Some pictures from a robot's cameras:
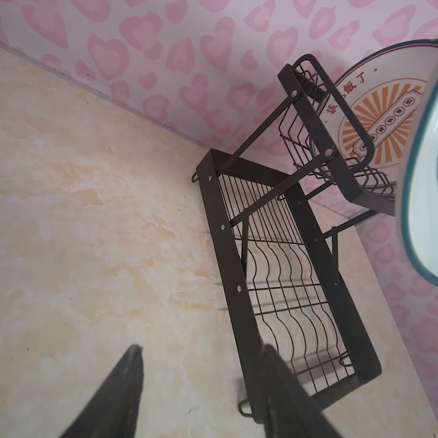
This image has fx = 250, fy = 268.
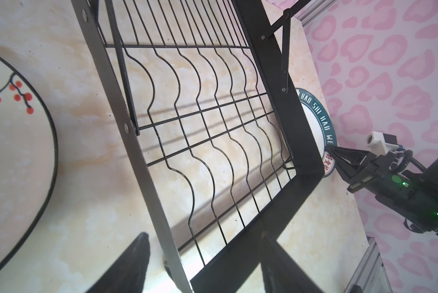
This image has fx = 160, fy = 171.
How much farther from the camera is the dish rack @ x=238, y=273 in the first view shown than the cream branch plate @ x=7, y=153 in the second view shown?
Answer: 22.9cm.
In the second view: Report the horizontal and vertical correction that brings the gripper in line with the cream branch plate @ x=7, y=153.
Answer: Left 15.4cm; up 2.5cm.
